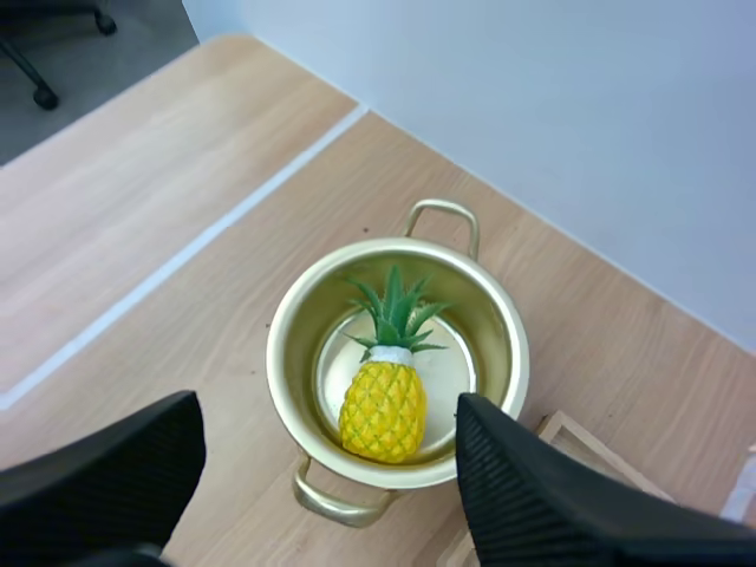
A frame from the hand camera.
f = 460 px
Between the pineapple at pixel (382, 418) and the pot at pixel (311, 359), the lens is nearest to the pineapple.
